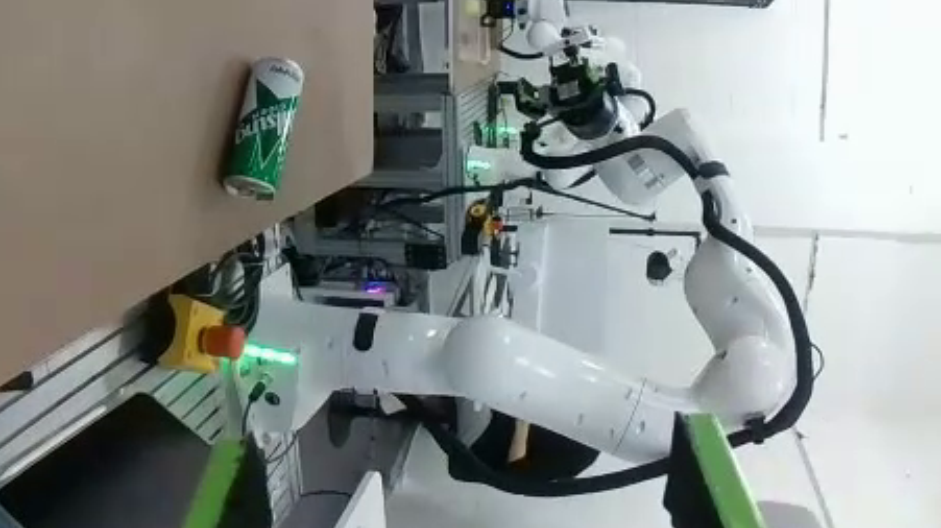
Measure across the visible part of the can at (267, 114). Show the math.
Real size ≈ 13.5 cm
Edges: (247, 198), (280, 60)
Size in the image = √((280 − 247)² + (198 − 60)²) = 142 px
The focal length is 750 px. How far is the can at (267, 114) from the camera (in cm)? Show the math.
Depth = focal length × real size / size in the image = 750 × 13.5 / 142 = 71.3 cm
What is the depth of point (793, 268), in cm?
440.2
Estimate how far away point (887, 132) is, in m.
4.03
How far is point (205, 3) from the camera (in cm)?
62.0
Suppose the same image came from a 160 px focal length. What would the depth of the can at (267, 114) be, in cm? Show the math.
Depth = focal length × real size / size in the image = 160 × 13.5 / 142 = 15.2 cm
